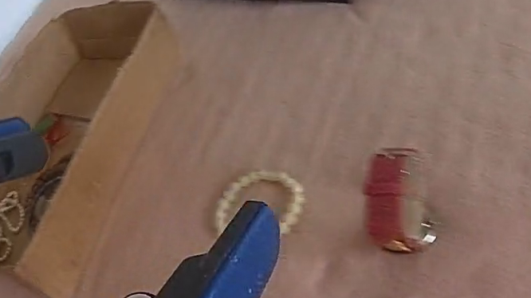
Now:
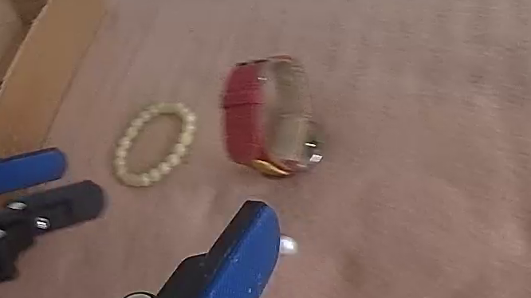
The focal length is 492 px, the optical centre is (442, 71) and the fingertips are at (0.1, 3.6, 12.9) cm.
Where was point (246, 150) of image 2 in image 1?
[389, 234]
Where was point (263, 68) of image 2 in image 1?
[405, 163]
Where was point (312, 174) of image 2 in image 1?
[429, 251]
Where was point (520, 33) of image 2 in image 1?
out of view
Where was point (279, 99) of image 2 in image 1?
[408, 188]
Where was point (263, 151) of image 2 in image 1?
[401, 234]
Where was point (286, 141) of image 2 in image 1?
[408, 222]
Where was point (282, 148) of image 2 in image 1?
[407, 229]
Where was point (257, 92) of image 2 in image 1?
[401, 185]
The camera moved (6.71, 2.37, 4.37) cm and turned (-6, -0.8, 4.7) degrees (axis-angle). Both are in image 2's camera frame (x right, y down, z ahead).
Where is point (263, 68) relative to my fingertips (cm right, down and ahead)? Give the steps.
Match in image 1: (405, 163)
Lens distortion: small
With the camera's turn undone = (405, 163) rotated by (6, 0.8, -4.7) degrees = (418, 113)
Parallax in x = 418 - 263 = 155 px
Pixels from centre = 418 - 442 = -24 px
Depth = (focal length * move right - pixels from centre * move ahead) / parallax = (492 * 6.71 - (-24) * 4.37) / 155 = (3301.32 - (-104.88)) / 155 = 3406.2 / 155 = 22.0 cm
Right of the camera ~ -8.4 cm
Down from the camera ~ -0.2 cm
Offset = (right, down, depth) - fingertips = (-8.4, -0.2, 22.0) - (0.1, 3.6, 12.9) = (-8.5, -3.8, 9.1) cm
Between the fingers? no
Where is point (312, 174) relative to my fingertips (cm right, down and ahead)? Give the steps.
Match in image 1: (429, 251)
Lens distortion: small
With the camera's turn undone = (429, 251) rotated by (6, 0.8, -4.7) degrees = (448, 195)
Parallax in x = 448 - 312 = 136 px
Pixels from centre = 448 - 442 = 6 px
Depth = (focal length * move right - pixels from centre * move ahead) / parallax = (492 * 6.71 - 6 * 4.37) / 136 = (3301.32 - 26.22) / 136 = 3275.1 / 136 = 24.1 cm
Right of the camera ~ -6.6 cm
Down from the camera ~ 5.2 cm
Offset = (right, down, depth) - fingertips = (-6.6, 5.2, 24.1) - (0.1, 3.6, 12.9) = (-6.7, 1.6, 11.2) cm
Between the fingers? no
